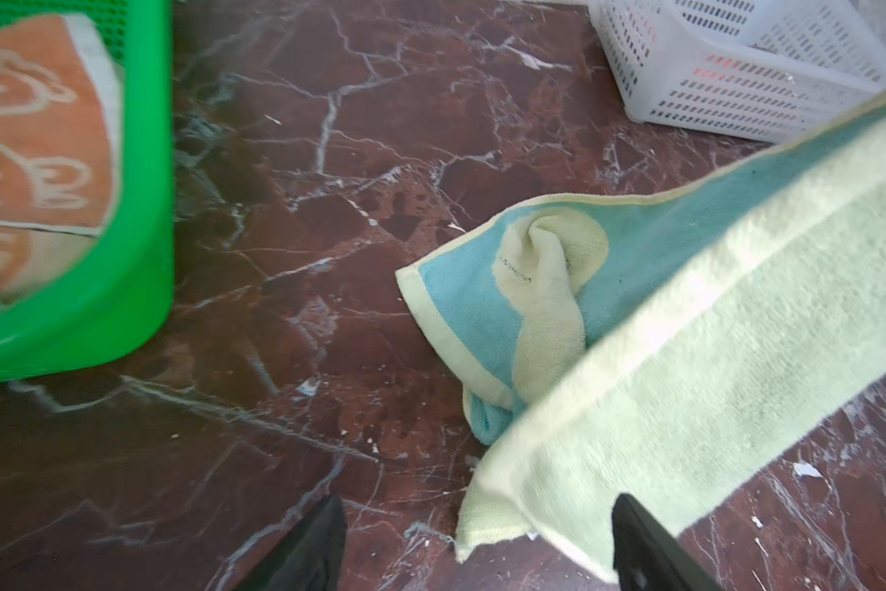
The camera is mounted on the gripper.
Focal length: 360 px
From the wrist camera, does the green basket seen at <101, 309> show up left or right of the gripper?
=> left
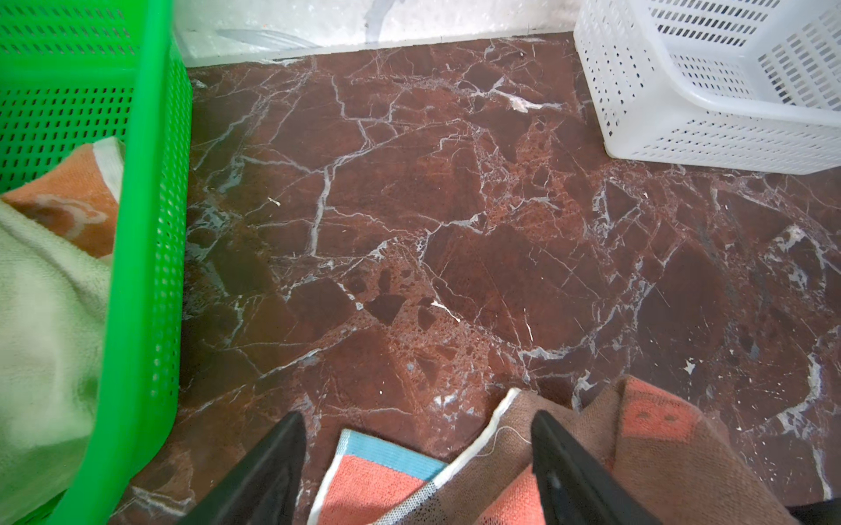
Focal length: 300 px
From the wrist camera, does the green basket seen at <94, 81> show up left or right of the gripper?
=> left
